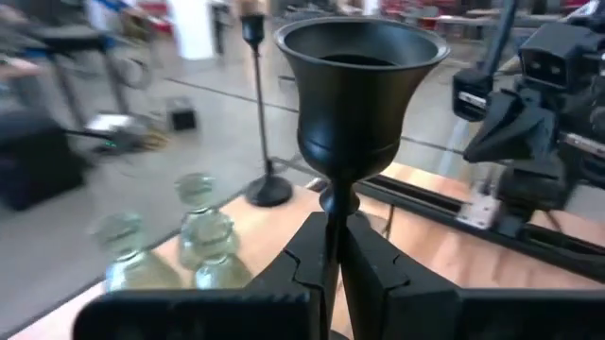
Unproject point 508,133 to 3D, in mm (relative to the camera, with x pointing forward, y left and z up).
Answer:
(309, -207, 40)

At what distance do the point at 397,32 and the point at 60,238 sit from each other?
7.534 feet

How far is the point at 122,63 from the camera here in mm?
2741

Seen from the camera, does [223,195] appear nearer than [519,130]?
No

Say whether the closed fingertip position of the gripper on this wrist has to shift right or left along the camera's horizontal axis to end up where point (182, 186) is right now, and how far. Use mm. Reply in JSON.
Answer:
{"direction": "left", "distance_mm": 134}

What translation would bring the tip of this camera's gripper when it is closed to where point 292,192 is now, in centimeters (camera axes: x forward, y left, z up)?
(33.5, 2.8, -0.9)

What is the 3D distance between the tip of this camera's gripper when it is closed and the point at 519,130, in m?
0.29

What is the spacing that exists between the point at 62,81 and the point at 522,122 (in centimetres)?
328.0

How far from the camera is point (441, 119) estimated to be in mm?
3396

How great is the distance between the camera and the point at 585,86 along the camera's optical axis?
289 mm

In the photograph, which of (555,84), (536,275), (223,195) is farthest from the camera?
(223,195)

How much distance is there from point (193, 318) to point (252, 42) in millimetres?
346

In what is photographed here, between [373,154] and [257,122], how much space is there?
329.9 centimetres

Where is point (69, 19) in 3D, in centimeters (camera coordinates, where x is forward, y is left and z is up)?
(244.6, 190.4, 124.1)

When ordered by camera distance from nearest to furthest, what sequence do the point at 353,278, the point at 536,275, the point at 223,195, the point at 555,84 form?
the point at 353,278
the point at 555,84
the point at 536,275
the point at 223,195

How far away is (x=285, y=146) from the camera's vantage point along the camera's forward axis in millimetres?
2803

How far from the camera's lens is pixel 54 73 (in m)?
2.56

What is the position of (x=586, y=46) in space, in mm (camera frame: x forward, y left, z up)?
(269, -249, 112)

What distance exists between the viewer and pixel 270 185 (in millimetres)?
432

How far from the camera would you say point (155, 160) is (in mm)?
2595

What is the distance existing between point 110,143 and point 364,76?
3.22 meters

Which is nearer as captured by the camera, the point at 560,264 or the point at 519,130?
the point at 519,130

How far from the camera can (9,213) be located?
6.511ft

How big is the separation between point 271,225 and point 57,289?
1.69m

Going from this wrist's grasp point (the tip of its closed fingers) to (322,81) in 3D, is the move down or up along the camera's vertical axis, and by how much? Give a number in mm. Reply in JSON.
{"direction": "up", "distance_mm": 40}

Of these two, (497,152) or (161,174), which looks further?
(161,174)

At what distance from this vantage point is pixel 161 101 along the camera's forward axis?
11.733ft
